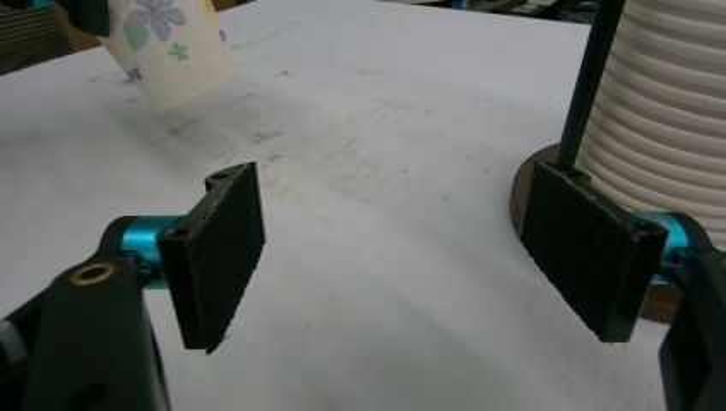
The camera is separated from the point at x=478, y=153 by 21.8 cm.
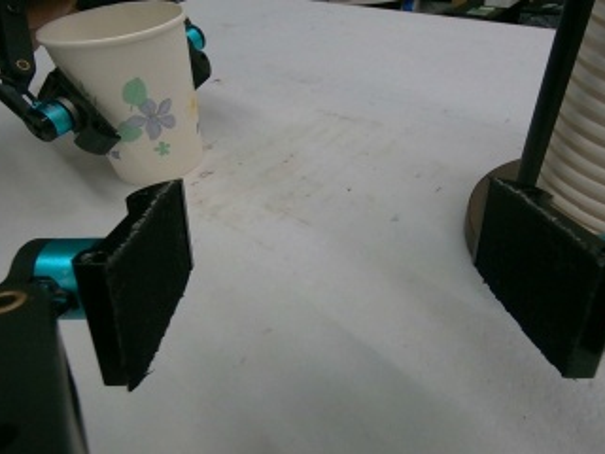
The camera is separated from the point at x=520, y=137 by 23.5 cm.
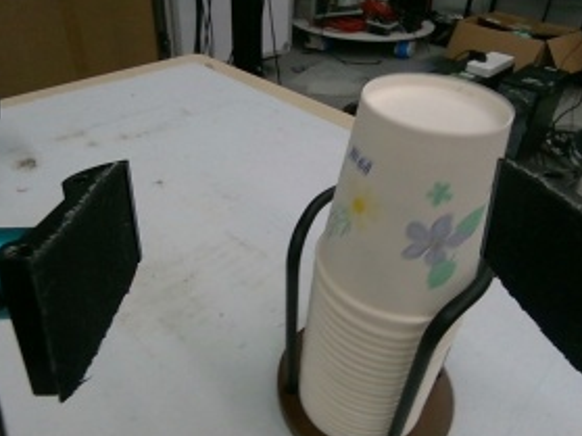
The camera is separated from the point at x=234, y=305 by 33.7 cm.
